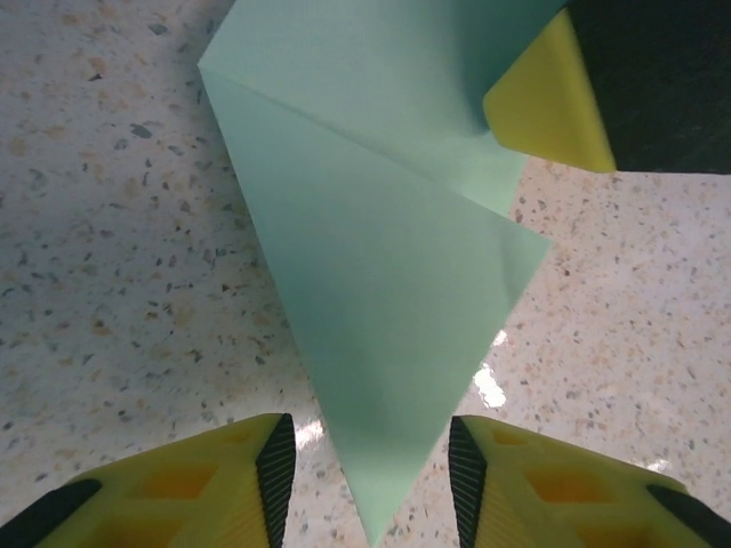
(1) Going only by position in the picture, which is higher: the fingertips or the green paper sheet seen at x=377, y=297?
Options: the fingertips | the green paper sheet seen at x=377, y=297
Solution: the green paper sheet seen at x=377, y=297
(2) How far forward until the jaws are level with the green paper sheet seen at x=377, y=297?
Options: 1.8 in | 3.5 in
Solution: 1.8 in
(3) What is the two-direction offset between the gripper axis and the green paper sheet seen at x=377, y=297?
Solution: right: 0.1 in, up: 0.3 in
